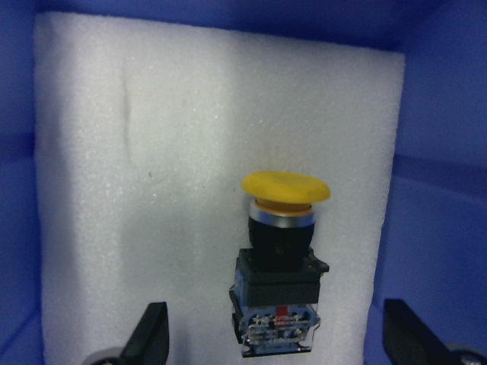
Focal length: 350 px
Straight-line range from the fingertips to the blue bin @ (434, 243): 3.0 in.
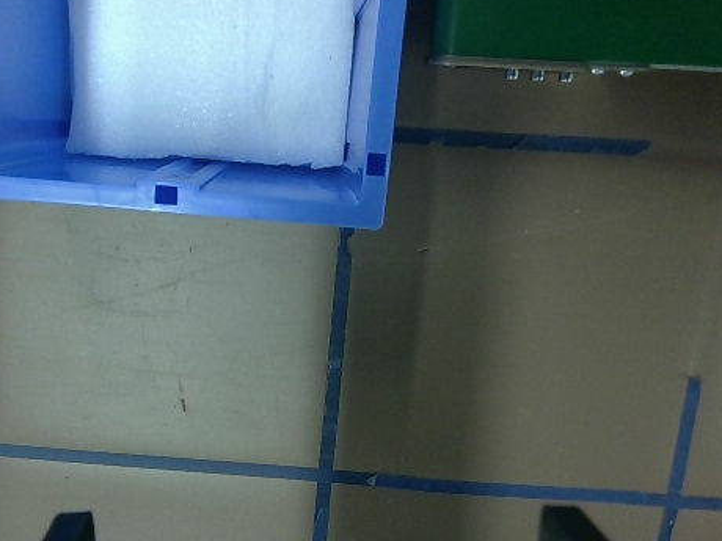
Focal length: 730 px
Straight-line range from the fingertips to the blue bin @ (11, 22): 11.8 in.
